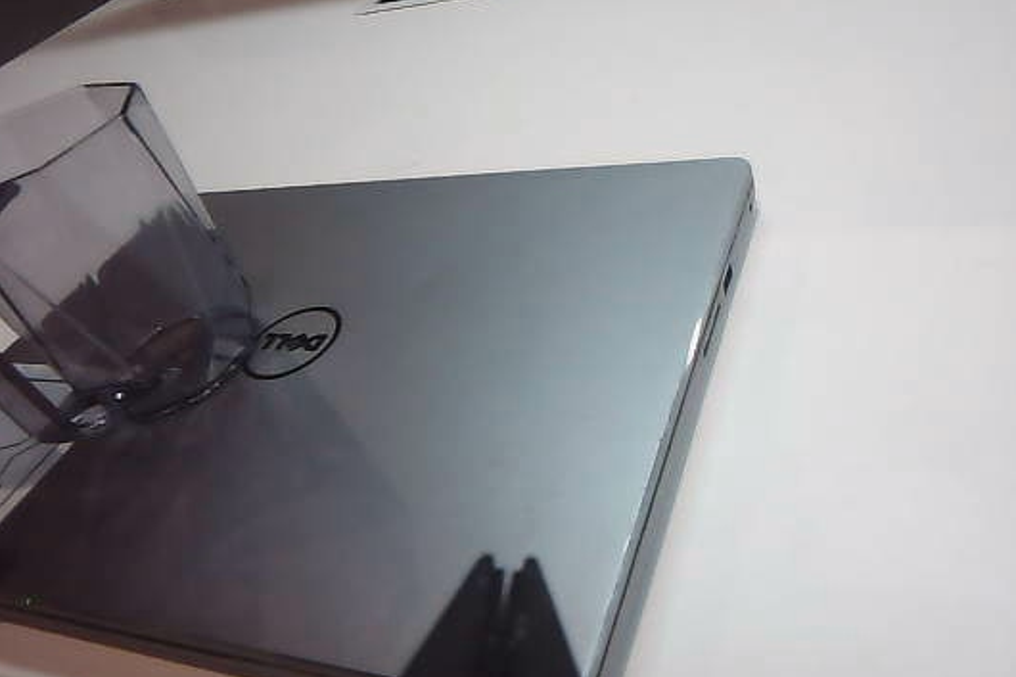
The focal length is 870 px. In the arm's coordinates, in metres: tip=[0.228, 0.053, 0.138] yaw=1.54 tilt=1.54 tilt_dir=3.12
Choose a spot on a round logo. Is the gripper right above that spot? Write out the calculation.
Round logo: at (296, 344)
Where the gripper would land: below the picture
Gap right in the picture: about -0.139 m
Gap up in the picture: about 0.199 m
Picture right, in the arm's axes = (cos(yaw), sin(yaw)) = (cos(1.54), sin(1.54)) = (0.031, 1.000)
Picture up, in the arm's axes = (-sin(yaw), cos(yaw)) = (-1.000, 0.031)
Move = gap right * picture right + gap up * picture up = -0.139 * (0.031, 1.000) + 0.199 * (-1.000, 0.031) = (-0.203, -0.133) m
New position = tip + move = (0.228, 0.053) + (-0.203, -0.133) = (0.025, -0.080) m
Distance to move = sqrt((-0.203)^2 + (-0.133)^2) = 0.243 m
Lined up (within 0.02 m)? 0.243 >= 0.02, so no
